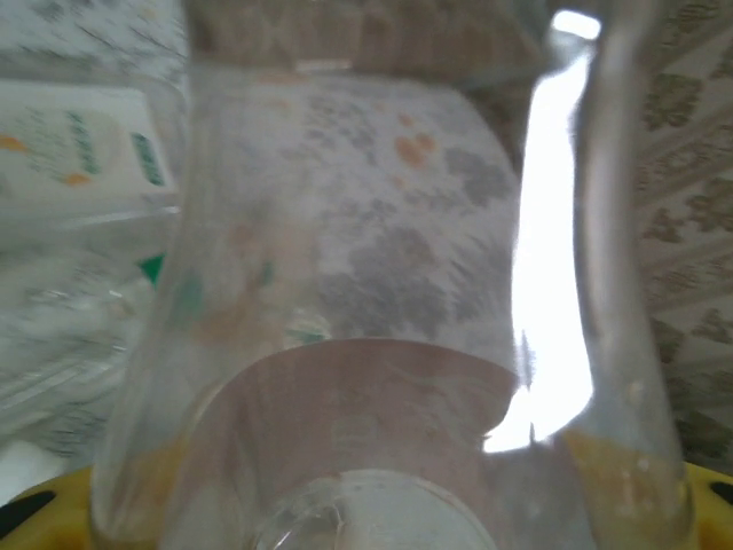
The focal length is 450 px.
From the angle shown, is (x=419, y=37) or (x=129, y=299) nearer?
(x=419, y=37)

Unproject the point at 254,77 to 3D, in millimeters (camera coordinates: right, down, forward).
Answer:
(-51, -88, 197)

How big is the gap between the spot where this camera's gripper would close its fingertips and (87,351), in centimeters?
19.8

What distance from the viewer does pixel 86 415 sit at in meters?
0.217

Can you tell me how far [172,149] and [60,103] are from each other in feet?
0.169

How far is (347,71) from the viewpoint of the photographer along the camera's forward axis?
19.9cm

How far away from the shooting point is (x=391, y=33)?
0.183 metres

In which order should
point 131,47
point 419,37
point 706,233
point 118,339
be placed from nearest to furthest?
point 419,37 → point 118,339 → point 131,47 → point 706,233

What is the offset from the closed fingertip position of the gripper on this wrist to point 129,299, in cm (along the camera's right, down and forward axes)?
(-13.3, -2.1, 14.8)

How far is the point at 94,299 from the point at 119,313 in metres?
0.014

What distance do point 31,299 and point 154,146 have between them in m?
0.097

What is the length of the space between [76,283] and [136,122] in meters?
0.089

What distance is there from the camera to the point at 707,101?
503 millimetres

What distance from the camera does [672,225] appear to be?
0.557 metres

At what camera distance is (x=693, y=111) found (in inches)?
20.23

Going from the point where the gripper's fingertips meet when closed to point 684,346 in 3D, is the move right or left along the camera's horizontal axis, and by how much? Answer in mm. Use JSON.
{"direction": "right", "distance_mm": 411}

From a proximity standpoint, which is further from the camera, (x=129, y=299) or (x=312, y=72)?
(x=129, y=299)

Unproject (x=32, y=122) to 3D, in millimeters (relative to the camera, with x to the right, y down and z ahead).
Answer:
(-152, -69, 199)

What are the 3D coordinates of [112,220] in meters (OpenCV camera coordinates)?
(-0.123, -0.026, 0.211)

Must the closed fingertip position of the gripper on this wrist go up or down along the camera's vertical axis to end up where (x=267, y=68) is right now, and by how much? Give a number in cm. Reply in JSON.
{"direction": "up", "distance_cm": 12.6}

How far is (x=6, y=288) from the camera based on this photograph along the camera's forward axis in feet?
0.688

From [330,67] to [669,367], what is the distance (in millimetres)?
623

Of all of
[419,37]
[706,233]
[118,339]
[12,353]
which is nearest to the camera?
[419,37]

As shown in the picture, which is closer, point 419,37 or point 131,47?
point 419,37

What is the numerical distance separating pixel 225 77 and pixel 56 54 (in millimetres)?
153

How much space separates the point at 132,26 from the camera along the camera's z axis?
305mm

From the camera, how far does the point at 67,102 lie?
210mm
